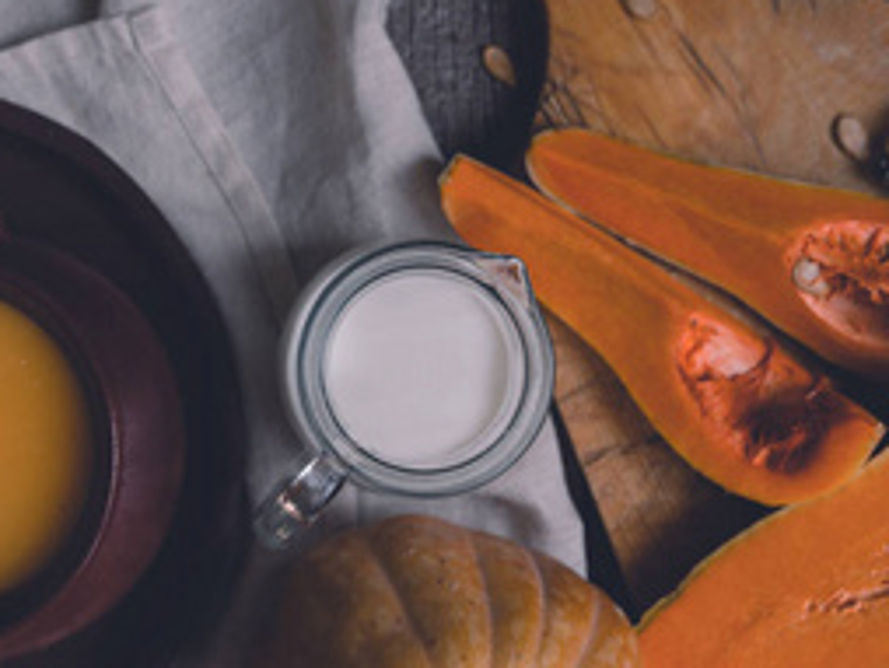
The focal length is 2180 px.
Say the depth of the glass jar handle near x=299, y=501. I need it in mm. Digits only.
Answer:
821
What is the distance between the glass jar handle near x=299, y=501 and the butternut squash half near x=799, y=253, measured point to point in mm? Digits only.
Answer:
227
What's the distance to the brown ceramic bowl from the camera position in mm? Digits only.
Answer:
782
